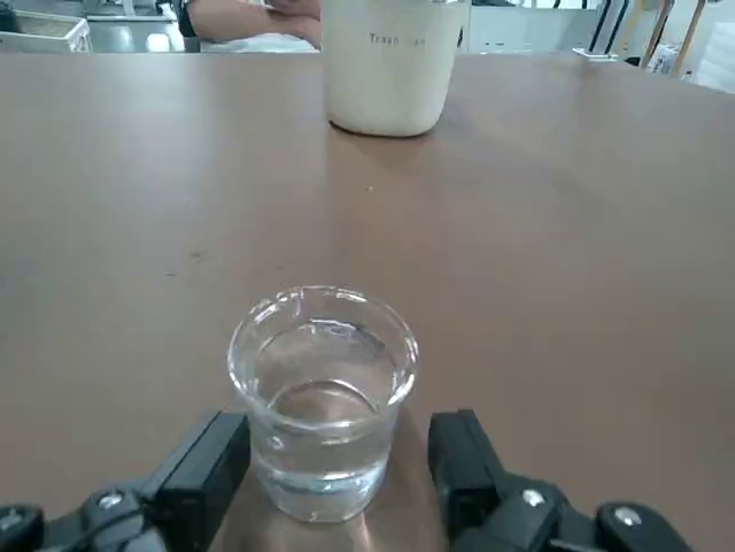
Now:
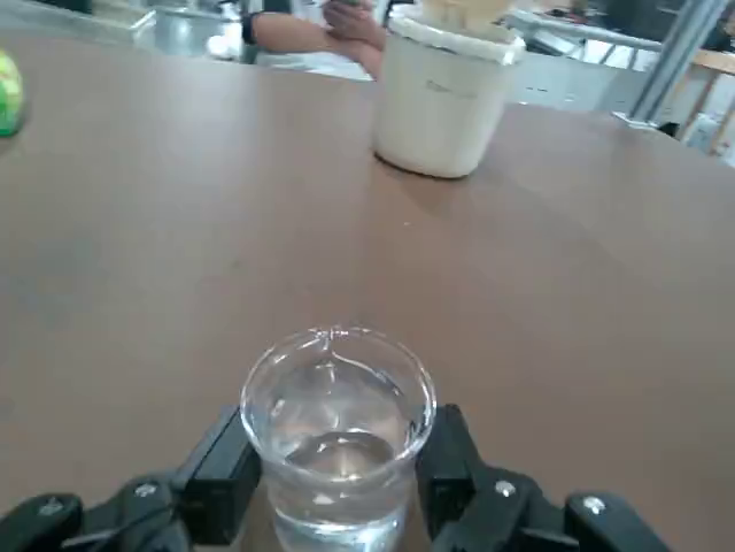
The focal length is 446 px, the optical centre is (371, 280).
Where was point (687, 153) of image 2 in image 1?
[655, 80]
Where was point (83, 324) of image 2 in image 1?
[27, 346]
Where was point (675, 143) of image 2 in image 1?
[641, 72]
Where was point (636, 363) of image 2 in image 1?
[631, 294]
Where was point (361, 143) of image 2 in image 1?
[316, 116]
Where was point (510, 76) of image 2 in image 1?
[458, 16]
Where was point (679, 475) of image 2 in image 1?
[691, 400]
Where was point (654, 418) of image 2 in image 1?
[656, 346]
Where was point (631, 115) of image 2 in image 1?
[590, 49]
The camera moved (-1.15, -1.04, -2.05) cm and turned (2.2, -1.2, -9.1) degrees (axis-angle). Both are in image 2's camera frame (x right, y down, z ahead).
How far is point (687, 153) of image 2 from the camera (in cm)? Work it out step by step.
Match in image 1: (655, 80)
Lens distortion: small
Without the rotation = (655, 80) rotated by (-2.2, 1.2, 9.1) degrees = (691, 145)
Shift in y = 145 - 153 = -8 px, too small to triangulate
Depth by eye ~ 74.4 cm
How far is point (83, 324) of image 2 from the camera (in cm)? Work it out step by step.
Match in image 1: (27, 346)
Lens distortion: small
Without the rotation = (27, 346) rotated by (-2.2, 1.2, 9.1) degrees = (33, 308)
Shift in x = 33 - 83 = -50 px
Pixels from centre = 33 - 371 = -338 px
Depth = (focal length * move right - pixels from centre * move ahead) / shift = (446 * (-1.15) - (-338) * (-2.05)) / (-50) = (-512.9 - 692.9) / (-50) = -1205.8 / (-50) = 24.1 cm
